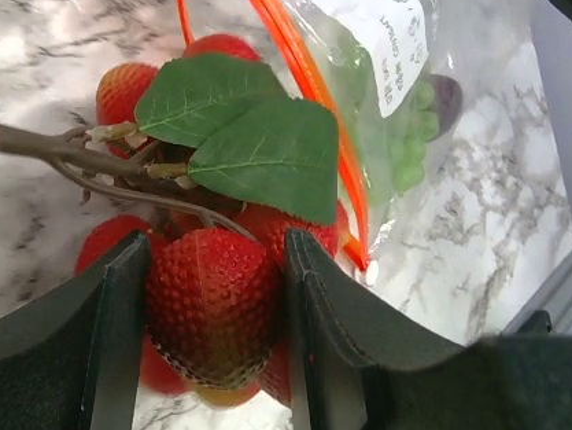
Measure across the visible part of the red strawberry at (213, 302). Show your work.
Physical size ≈ 3.7 cm
Edges: (213, 228), (213, 388)
Apparent size = 388 - 228 = 160 px
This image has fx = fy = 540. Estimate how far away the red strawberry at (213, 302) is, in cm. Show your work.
Distance from the camera = focal length × physical size / apparent size = 540 × 3.7 / 160 = 12.5 cm
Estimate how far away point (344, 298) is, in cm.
9.3
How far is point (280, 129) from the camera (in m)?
0.161
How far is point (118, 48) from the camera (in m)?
0.239
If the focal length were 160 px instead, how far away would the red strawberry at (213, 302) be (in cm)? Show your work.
Distance from the camera = focal length × physical size / apparent size = 160 × 3.7 / 160 = 3.7 cm
